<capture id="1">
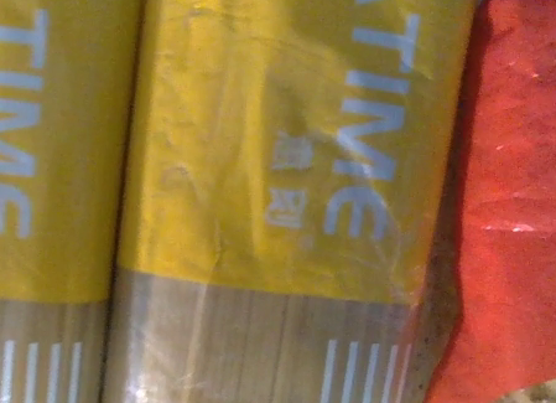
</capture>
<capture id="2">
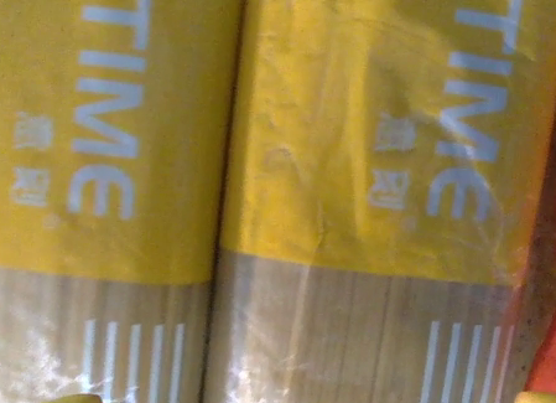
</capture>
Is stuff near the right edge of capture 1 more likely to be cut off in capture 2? Yes
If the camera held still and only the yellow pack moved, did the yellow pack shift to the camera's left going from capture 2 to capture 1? Yes
